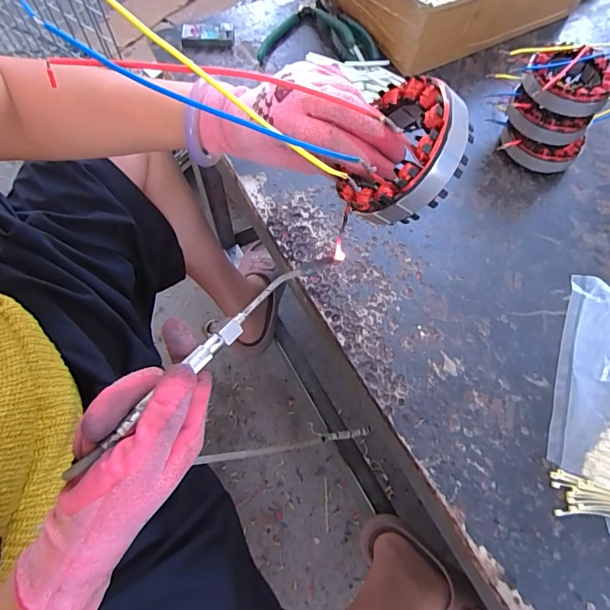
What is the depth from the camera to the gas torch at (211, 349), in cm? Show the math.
Edge pixels: (62, 474), (326, 258)
Actual span parallel to the image plane ≈ 21.9 cm
Apparent span = √((326 − 62)² + (474 − 258)²) = 341 px
Focal length ≈ 430 px
Distance = focal length × actual span / apparent span = 430 × 21.9 / 341 = 27.6 cm
